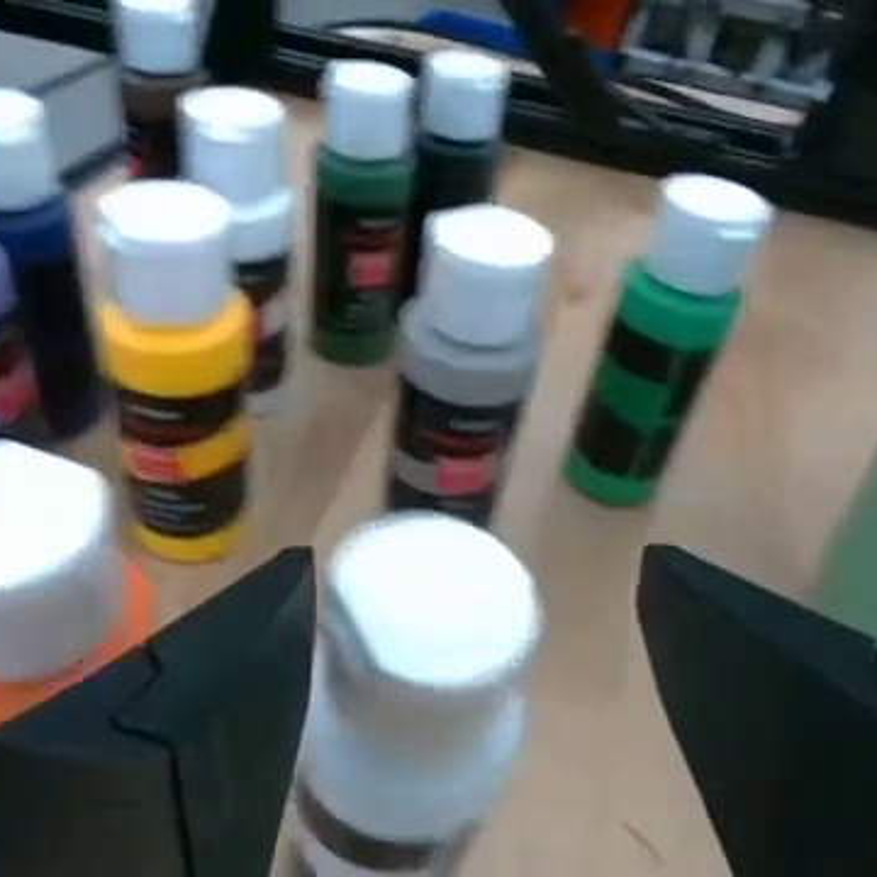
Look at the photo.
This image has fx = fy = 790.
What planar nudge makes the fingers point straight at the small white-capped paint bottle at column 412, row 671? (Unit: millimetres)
left by 9 millimeters and down by 3 millimeters

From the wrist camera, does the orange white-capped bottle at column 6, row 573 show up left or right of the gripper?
left

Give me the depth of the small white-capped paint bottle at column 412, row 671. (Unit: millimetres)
94 millimeters

